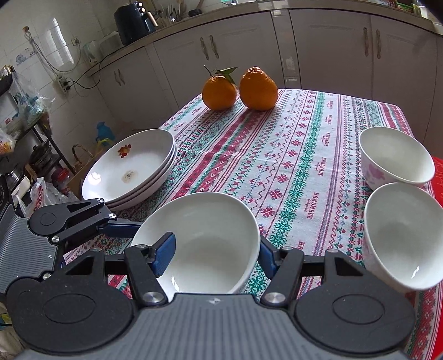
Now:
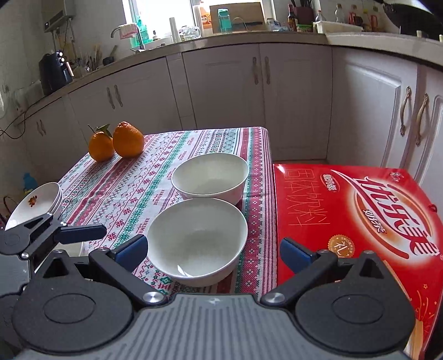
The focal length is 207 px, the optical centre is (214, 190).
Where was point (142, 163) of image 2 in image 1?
[280, 120]
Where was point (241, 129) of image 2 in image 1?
[378, 103]
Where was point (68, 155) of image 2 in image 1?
[150, 106]
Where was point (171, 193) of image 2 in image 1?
[337, 164]
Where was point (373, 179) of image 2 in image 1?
out of view
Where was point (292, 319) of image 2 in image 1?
on the gripper
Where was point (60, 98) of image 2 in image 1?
[142, 47]
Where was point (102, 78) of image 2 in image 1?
[195, 27]
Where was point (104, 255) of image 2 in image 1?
on the gripper
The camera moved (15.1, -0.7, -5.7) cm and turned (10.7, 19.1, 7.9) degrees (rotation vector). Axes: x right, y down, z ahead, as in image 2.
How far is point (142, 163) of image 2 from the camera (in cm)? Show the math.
In image 1: (280, 120)
Lens distortion: too large to triangulate
Depth by eye ≈ 45.9 cm
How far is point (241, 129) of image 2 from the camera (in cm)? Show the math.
In image 1: (378, 103)
Lens distortion: too large to triangulate
Depth by eye ≈ 52.8 cm
